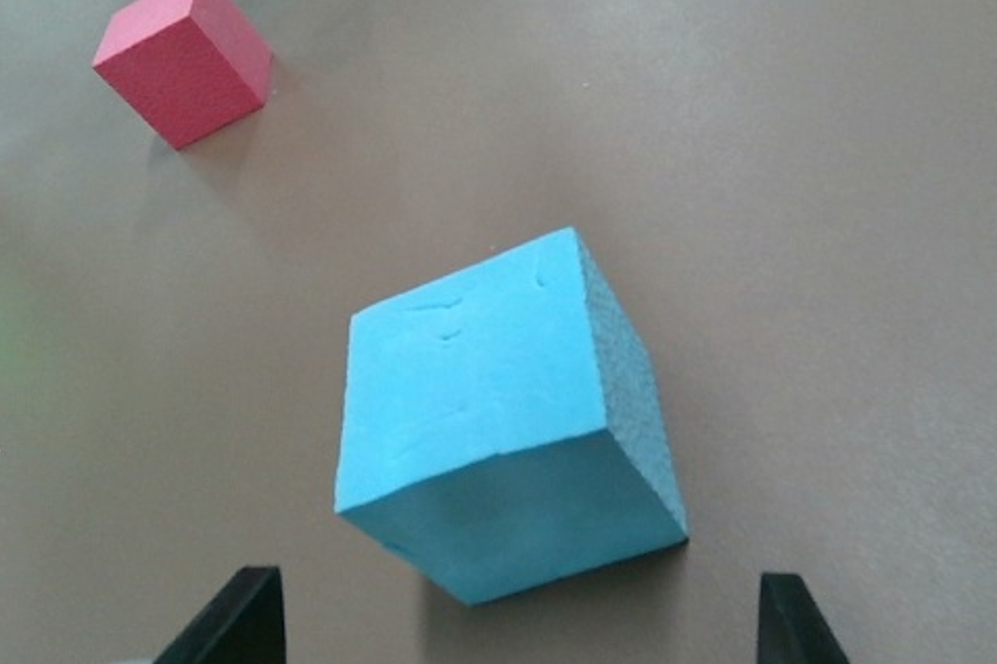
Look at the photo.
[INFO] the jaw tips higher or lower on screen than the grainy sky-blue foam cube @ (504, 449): Lower.
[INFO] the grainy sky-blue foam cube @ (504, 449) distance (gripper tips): 0.029 meters.
